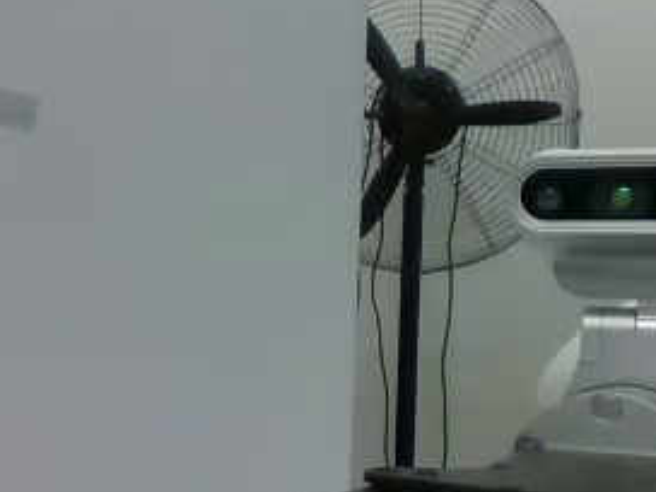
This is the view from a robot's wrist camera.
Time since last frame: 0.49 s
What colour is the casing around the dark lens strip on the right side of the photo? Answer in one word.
White
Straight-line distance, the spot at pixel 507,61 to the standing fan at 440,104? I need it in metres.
0.2
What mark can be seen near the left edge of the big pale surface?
A small darker grey patch
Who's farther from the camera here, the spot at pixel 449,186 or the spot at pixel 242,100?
spot at pixel 449,186
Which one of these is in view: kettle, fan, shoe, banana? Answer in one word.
Fan
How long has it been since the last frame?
0.49 s
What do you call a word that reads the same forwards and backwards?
A palindrome
